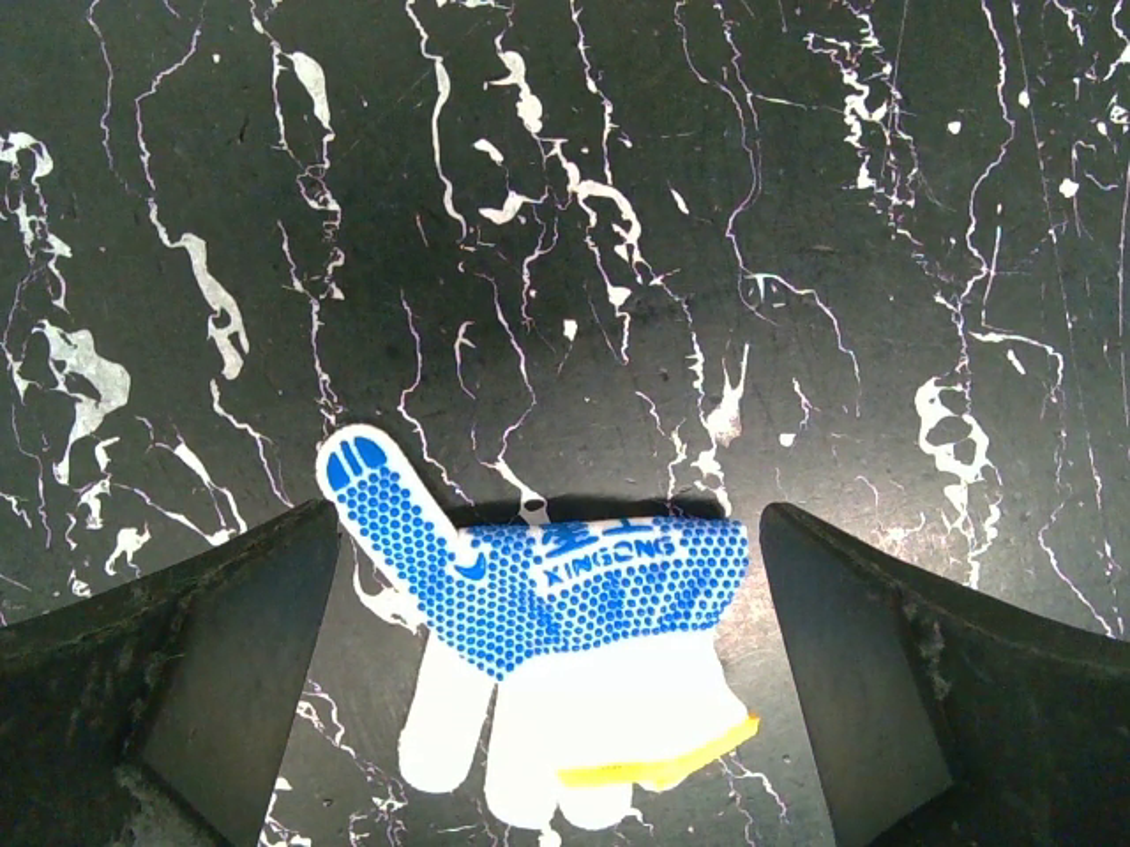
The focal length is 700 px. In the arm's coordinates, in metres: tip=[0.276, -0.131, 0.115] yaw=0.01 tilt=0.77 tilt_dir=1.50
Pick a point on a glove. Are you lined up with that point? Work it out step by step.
Glove: at (590, 618)
Where the gripper would land if lowered vertically: (531, 452)
Offset right in the picture ~ 0.019 m
Offset up in the picture ~ -0.056 m
Picture right, in the arm's axes = (cos(yaw), sin(yaw)) = (cos(0.01), sin(0.01)) = (1.000, 0.010)
Picture up, in the arm's axes = (-sin(yaw), cos(yaw)) = (-0.010, 1.000)
Move = offset right * picture right + offset up * picture up = 0.019 * (1.000, 0.010) + (-0.056) * (-0.010, 1.000) = (0.020, -0.056) m
New position = tip + move = (0.276, -0.131) + (0.020, -0.056) = (0.296, -0.187) m
Distance to move = sqrt(0.020**2 + (-0.056)**2) = 0.059 m
Lined up (within 0.02 m)? 0.059 >= 0.02, so no
